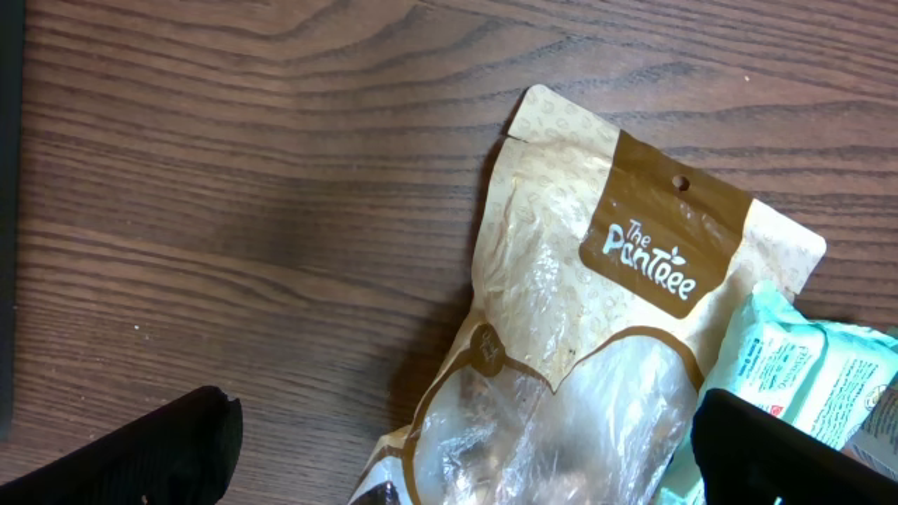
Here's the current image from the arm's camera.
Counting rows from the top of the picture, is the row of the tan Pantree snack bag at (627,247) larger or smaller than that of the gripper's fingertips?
The row number is smaller for the tan Pantree snack bag at (627,247).
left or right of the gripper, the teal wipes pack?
My answer: right.
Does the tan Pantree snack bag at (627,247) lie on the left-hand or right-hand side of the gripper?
right
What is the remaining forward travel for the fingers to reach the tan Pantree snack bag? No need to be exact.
Estimated 9 cm.
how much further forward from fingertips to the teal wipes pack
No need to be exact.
Something like 7 cm.
